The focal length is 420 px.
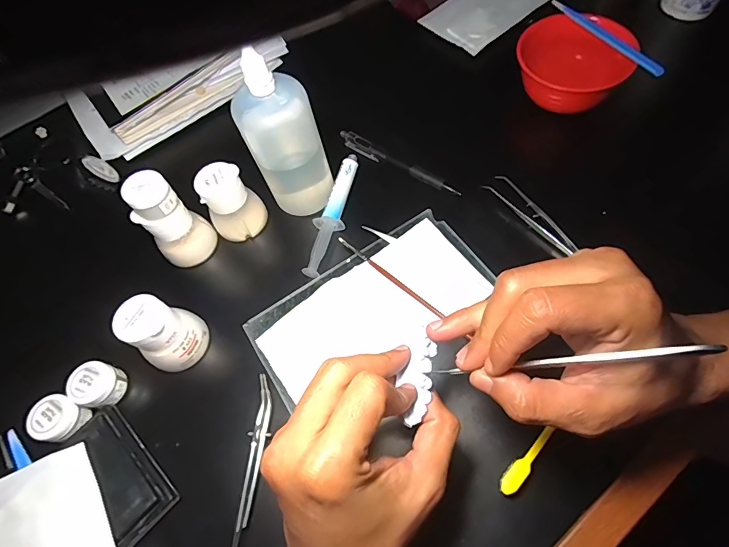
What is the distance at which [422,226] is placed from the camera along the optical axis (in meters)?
0.38

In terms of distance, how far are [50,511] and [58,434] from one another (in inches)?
2.03

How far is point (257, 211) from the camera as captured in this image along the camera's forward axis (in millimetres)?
408

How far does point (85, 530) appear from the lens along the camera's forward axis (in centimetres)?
29.0

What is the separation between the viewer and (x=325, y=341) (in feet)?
1.17

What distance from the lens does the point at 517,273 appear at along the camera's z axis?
8.21 inches

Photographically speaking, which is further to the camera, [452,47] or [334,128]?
[334,128]

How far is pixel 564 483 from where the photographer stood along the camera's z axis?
0.28m

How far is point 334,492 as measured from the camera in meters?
0.18

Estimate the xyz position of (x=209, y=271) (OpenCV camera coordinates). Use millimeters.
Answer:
(-160, -2, 443)

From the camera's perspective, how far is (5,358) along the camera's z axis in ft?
1.34

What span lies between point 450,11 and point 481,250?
1.103 ft

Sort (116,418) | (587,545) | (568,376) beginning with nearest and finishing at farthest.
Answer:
(568,376), (587,545), (116,418)

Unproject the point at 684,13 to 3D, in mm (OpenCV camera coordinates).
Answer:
(369, -299, 465)

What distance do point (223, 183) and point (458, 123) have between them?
295mm

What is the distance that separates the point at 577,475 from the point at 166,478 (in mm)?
293

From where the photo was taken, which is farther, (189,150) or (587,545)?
(189,150)

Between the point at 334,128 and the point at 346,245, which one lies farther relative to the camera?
the point at 334,128

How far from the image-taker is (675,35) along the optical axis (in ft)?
1.75

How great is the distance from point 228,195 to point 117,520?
0.25 metres

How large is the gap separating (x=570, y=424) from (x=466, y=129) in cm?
39.5

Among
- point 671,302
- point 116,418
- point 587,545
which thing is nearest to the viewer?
point 587,545

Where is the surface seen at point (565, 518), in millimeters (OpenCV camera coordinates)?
(137, 166, 278)
